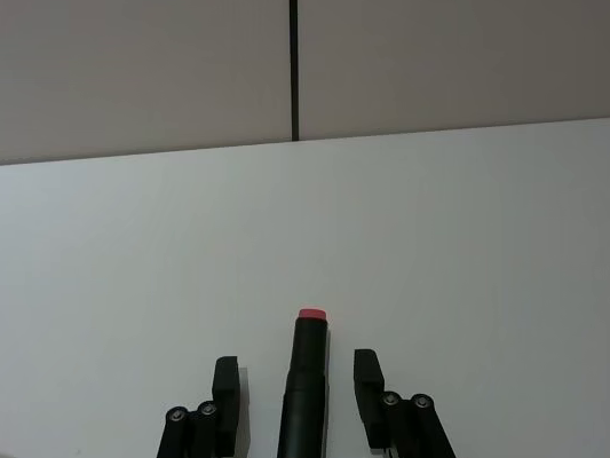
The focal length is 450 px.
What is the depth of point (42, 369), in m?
0.20
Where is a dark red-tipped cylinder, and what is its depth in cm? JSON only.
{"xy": [307, 357], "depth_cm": 16.9}
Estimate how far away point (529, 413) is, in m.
0.17
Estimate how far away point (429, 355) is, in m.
0.19
